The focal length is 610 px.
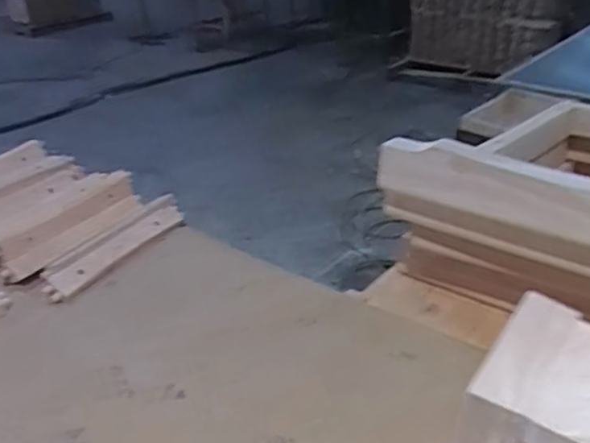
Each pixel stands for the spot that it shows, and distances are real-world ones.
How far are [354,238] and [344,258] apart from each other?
0.374ft

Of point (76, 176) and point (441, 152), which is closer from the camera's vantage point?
point (441, 152)

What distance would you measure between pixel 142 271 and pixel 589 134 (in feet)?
2.121

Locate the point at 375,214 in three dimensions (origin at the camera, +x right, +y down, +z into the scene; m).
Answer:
(0.317, -0.027, 2.460)

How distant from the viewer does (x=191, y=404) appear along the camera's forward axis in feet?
2.224

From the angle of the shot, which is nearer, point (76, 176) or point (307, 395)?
point (307, 395)

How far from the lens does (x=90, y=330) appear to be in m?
0.781

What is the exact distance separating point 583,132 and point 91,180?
743 mm

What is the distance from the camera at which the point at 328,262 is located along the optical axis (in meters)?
2.279

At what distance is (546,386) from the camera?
0.772ft

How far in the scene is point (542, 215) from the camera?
682 millimetres

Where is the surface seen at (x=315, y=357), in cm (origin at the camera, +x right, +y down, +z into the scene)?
(2.4, 15.9, 72.3)

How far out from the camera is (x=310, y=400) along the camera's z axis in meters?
0.669

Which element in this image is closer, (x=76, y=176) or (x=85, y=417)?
(x=85, y=417)

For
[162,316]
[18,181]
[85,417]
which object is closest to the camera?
[85,417]

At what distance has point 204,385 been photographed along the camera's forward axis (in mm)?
699

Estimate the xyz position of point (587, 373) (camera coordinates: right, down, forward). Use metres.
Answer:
(0.108, 0.056, 0.233)

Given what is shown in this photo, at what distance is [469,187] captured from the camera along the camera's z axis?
69.7cm

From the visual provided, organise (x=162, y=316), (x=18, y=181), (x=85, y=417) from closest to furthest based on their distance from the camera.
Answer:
(x=85, y=417)
(x=162, y=316)
(x=18, y=181)

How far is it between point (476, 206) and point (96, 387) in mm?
484

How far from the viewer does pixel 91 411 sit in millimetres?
669

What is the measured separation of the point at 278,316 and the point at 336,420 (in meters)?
0.193

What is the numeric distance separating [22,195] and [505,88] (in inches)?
58.11
